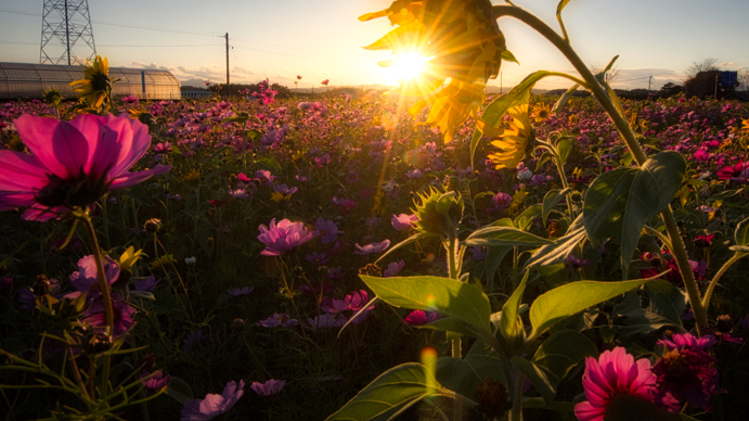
**Question:** Camera distance of the sunflower stem at (628, 141)?
**Answer:** 62.5 cm

